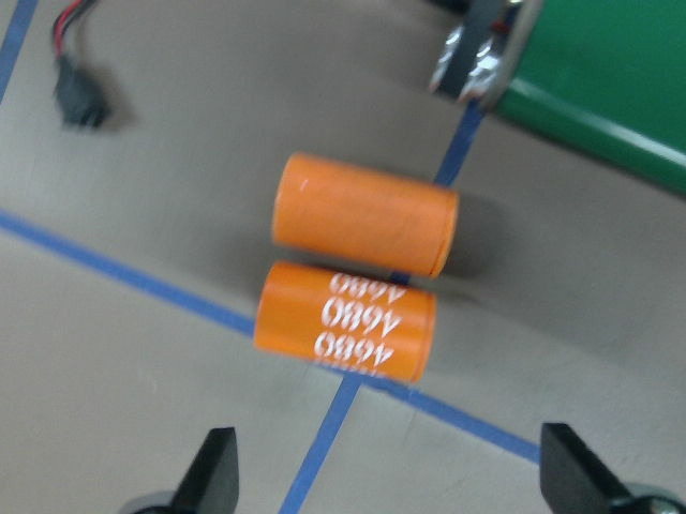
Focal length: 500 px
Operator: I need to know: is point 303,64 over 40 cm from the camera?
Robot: no
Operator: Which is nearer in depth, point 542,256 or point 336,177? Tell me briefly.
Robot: Should be point 336,177.
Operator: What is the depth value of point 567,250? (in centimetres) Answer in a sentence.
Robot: The depth is 26.6 cm.
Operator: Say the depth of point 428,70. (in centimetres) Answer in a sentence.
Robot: Its depth is about 26.1 cm.
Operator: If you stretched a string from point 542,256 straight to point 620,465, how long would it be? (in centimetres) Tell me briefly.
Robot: Close to 12.5 cm.
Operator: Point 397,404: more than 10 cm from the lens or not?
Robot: yes
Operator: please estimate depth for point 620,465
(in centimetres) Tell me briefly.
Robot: Somewhere near 27.5 cm.
